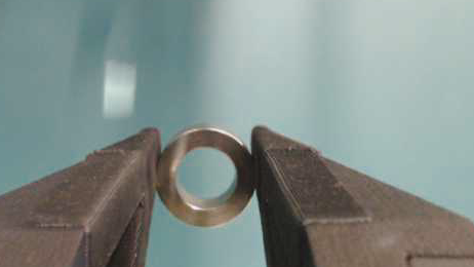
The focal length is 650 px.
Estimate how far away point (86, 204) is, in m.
0.09
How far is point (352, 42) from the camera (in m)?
0.29
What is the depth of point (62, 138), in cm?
25.2
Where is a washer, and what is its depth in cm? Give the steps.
Position in the image: (205, 215)
Edges: (205, 127), (205, 226)
Size in pixels = 226 − 127 = 99 px
Physical size ≈ 2.4 cm
Depth = focal length × physical size / size in pixels = 650 × 2.4 / 99 = 15.8 cm
